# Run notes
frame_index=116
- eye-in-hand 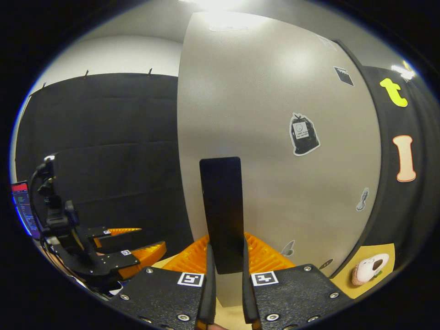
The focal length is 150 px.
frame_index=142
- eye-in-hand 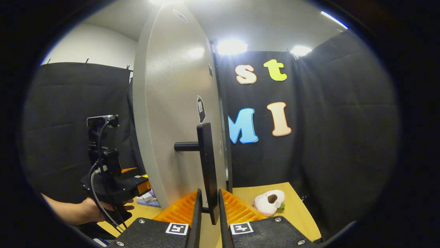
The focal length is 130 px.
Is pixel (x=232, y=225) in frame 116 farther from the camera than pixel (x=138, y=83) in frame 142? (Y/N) Y
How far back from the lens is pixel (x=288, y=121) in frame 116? 5 in
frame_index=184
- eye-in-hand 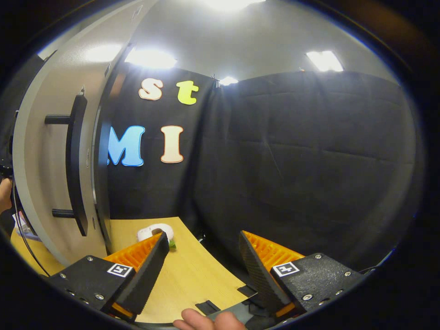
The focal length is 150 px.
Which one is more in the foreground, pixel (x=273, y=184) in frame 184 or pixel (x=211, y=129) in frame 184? pixel (x=273, y=184) in frame 184
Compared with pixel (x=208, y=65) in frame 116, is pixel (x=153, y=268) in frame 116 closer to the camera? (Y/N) Y
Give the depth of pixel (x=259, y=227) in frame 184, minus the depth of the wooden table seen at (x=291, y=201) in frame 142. 11 in
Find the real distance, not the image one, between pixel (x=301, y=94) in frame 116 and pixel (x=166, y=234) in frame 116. 32 in
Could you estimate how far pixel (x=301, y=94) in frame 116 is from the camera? 5 in
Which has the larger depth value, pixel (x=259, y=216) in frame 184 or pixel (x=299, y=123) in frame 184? pixel (x=259, y=216) in frame 184
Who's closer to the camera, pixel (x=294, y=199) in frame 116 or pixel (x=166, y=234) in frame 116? pixel (x=294, y=199) in frame 116
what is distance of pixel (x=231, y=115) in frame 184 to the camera 41 in
